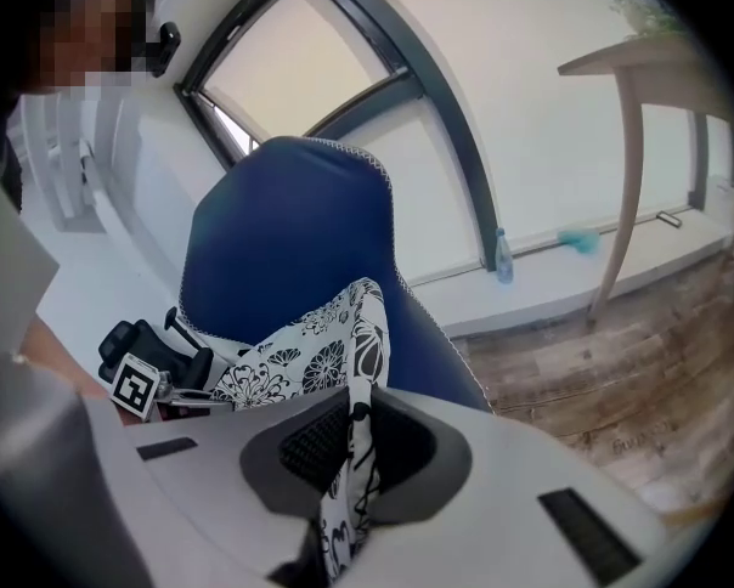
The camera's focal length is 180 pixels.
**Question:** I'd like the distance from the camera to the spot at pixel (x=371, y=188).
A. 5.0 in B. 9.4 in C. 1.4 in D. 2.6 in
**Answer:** B

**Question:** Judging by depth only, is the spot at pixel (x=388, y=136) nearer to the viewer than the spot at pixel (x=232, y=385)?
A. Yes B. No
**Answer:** B

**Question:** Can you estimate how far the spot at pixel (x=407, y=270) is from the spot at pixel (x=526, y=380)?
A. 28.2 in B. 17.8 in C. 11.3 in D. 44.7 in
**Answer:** A

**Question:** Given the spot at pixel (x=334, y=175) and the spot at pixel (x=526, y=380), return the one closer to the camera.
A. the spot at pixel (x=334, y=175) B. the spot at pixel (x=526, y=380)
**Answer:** A

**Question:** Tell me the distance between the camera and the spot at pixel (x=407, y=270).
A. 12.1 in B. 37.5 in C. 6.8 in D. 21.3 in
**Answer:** B

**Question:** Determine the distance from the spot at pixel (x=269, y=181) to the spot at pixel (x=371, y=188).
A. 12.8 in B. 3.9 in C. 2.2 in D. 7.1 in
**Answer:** D

